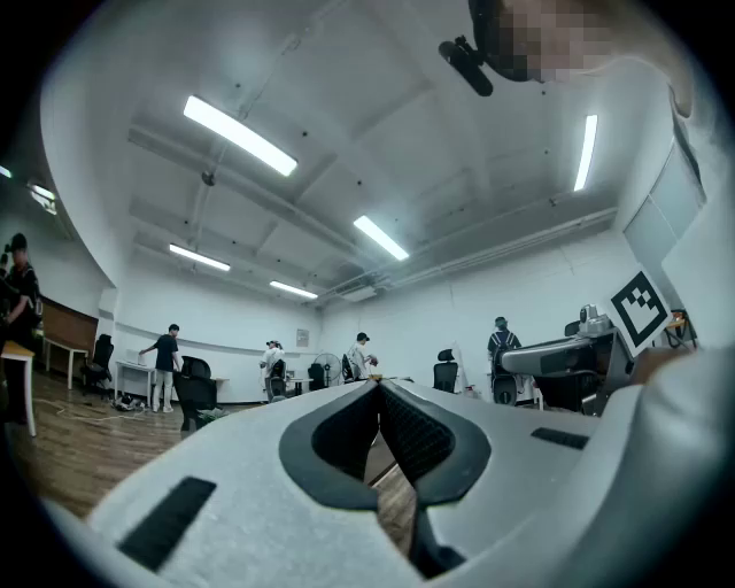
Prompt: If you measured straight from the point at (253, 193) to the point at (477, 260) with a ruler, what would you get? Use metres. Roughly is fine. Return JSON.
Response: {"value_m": 4.0}

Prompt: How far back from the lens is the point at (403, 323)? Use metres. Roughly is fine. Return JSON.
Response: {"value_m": 4.0}

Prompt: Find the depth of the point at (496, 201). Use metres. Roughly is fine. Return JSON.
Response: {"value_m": 2.8}

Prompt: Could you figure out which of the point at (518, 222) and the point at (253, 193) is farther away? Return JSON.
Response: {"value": "point at (518, 222)"}

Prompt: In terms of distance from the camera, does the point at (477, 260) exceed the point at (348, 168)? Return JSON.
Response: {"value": true}

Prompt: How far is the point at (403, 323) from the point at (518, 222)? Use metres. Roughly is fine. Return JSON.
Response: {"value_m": 3.5}

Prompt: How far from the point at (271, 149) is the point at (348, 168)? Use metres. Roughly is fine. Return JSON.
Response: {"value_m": 1.3}

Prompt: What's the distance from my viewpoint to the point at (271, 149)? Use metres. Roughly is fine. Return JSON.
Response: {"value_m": 1.1}

